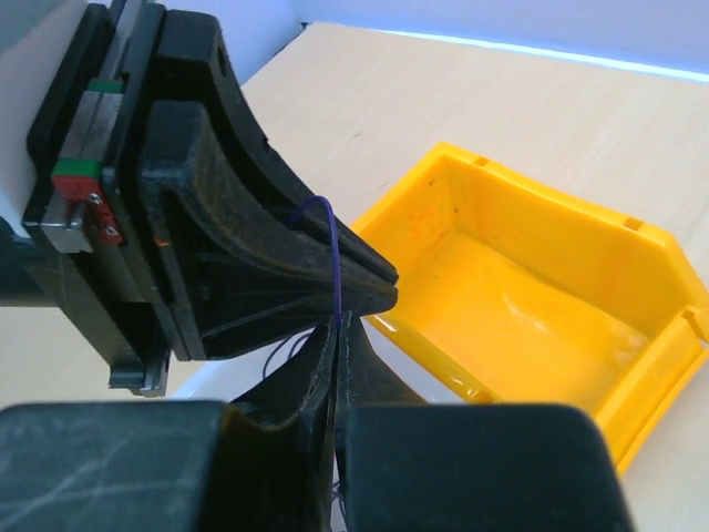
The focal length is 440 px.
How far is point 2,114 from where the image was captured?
0.245 feet

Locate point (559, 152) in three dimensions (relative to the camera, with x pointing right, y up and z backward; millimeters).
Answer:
(160, 92, -343)

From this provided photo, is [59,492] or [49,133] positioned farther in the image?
[49,133]

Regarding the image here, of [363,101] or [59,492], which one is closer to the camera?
[59,492]

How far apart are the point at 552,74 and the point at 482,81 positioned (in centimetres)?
6.2

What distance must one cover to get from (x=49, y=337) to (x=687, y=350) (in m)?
0.49

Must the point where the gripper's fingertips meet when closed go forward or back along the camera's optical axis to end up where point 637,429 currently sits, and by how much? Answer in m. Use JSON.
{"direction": "forward", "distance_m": 0.046}

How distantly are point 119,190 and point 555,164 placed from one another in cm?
33.1

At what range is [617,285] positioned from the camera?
9.33 inches

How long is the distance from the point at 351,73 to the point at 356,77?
1.1 cm

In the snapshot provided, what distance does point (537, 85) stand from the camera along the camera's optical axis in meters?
0.39

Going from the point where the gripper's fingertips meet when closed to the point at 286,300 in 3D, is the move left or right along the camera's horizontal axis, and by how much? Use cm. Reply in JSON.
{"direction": "left", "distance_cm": 1.9}

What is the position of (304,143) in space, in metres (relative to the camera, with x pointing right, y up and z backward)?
(-0.054, 0.129, -0.450)

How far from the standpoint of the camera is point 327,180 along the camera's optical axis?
40.7 cm

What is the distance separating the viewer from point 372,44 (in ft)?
1.70

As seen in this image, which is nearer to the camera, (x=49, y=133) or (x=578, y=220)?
(x=49, y=133)

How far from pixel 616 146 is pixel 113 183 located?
35.6cm

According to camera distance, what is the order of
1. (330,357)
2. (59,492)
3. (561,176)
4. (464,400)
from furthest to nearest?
1. (561,176)
2. (464,400)
3. (330,357)
4. (59,492)

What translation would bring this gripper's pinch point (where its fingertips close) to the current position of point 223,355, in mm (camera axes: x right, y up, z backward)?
(-43, -12, -7)

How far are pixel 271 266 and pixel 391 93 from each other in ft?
1.26

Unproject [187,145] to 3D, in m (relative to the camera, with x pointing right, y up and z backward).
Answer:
(-0.033, 0.024, -0.086)

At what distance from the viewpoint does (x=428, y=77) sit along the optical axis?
1.474 feet

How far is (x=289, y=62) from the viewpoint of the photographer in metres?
0.56

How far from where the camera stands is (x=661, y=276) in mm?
210

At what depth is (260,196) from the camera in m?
0.14

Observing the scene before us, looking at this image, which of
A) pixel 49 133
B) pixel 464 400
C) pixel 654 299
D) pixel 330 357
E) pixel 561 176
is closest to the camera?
pixel 49 133

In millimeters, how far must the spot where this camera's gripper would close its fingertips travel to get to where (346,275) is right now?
17
